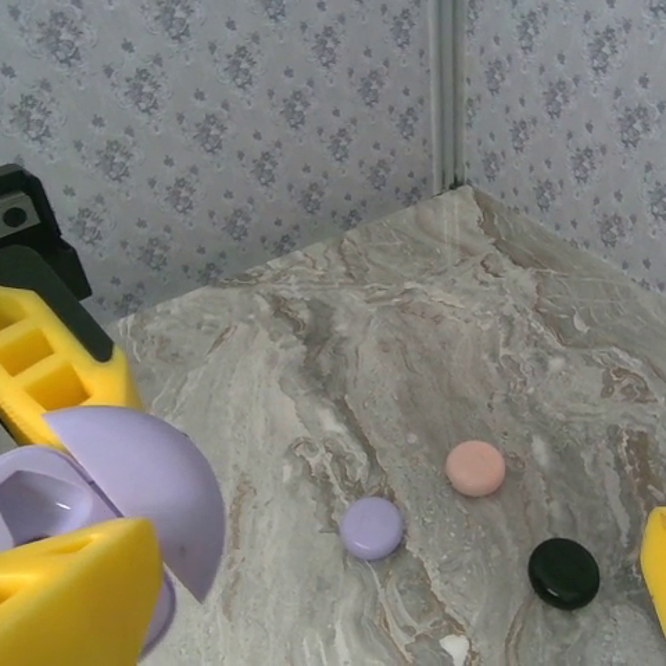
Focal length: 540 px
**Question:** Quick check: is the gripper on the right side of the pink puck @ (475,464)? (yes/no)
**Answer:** No

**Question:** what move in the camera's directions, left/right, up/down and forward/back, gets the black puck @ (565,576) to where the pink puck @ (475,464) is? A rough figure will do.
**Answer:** Left by 52 millimetres, up by 61 millimetres, forward by 75 millimetres

